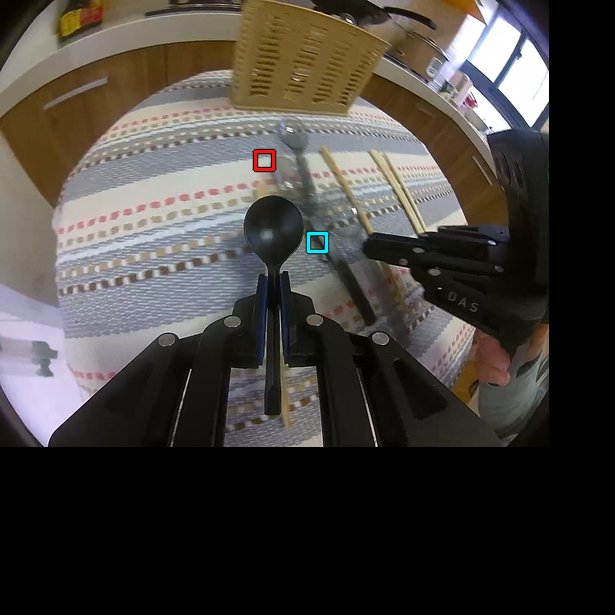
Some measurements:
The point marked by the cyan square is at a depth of 176 mm.
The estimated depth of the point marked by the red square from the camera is 202 mm.
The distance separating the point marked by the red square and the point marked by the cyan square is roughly 95 mm.
